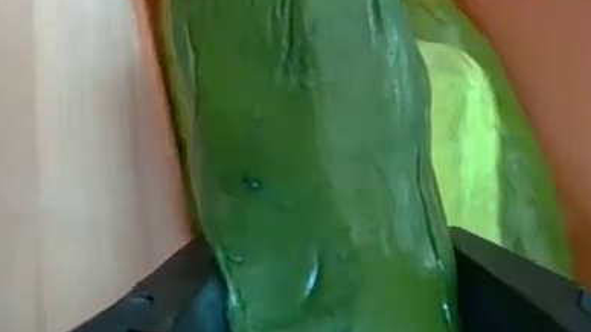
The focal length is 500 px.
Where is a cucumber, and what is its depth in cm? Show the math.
Location: (303, 99)
Endpoints: (192, 190), (430, 154)
Size in the image = √((430 − 192)² + (190 − 154)²) = 241 px
Physical size ≈ 4.2 cm
Distance from the camera = focal length × physical size / size in the image = 500 × 4.2 / 241 = 8.7 cm
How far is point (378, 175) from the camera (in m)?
0.082
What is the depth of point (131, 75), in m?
0.175
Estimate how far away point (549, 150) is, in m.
0.179
